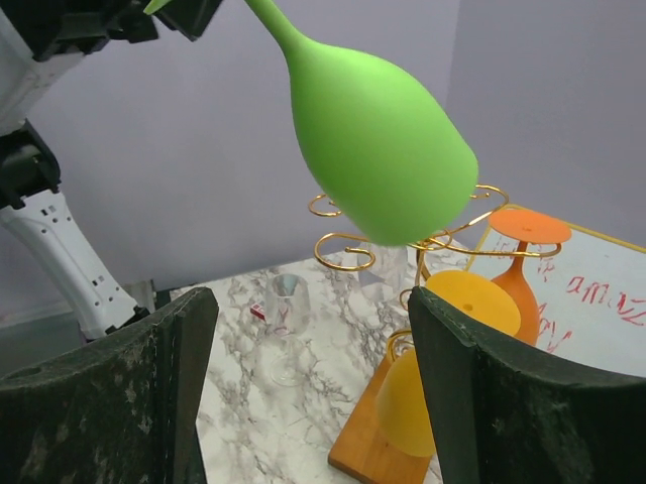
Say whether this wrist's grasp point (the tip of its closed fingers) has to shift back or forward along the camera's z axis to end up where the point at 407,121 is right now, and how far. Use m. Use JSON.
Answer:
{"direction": "forward", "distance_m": 0.044}

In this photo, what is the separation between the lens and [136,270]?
0.830m

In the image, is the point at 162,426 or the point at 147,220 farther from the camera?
the point at 147,220

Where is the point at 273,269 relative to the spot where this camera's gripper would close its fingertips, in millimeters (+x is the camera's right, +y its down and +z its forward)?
(-115, 37, 756)

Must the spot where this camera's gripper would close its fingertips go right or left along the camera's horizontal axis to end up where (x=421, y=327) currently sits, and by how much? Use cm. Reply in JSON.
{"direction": "right", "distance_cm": 3.7}

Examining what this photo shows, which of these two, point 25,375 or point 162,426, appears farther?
point 162,426

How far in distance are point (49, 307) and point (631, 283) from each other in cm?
99.7

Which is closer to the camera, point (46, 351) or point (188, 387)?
point (188, 387)

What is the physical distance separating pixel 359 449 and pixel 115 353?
511 millimetres

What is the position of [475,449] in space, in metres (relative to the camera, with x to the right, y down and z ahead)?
(0.031, 0.043, 0.082)

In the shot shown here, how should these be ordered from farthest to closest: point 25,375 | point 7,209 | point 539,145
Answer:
point 539,145 → point 7,209 → point 25,375

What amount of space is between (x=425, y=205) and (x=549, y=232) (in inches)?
9.00

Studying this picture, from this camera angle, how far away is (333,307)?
2.618 feet

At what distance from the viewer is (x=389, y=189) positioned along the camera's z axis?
202mm

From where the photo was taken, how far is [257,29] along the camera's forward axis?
70.1 centimetres

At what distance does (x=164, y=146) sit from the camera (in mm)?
731

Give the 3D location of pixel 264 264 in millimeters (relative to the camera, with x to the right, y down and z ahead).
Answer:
(-148, 48, 960)

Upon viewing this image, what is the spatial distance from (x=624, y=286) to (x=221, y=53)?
0.734m

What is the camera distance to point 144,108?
686 millimetres

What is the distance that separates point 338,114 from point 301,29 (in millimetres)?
646

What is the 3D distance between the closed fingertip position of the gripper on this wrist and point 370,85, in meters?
0.109

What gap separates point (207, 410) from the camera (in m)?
0.591

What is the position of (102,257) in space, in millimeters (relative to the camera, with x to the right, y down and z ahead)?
(-446, 25, 784)

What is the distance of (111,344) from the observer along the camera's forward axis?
0.090 metres

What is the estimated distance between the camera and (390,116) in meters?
0.191

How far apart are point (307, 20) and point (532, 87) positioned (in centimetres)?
44.6

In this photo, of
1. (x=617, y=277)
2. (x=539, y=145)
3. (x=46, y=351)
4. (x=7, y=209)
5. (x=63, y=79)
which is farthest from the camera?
(x=539, y=145)
